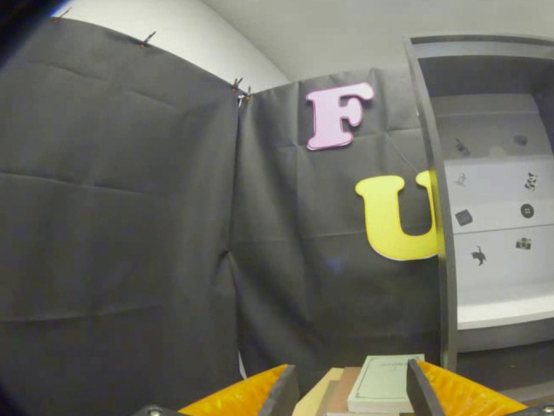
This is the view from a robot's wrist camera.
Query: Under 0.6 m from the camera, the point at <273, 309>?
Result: no
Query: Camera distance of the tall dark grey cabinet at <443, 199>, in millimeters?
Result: 363 mm
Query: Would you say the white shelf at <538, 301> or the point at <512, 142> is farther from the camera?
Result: the point at <512, 142>
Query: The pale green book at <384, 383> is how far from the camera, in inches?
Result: 19.3 in
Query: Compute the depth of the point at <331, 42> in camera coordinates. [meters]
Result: 2.235 m
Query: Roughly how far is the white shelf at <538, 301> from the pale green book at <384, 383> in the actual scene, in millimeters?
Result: 419 mm
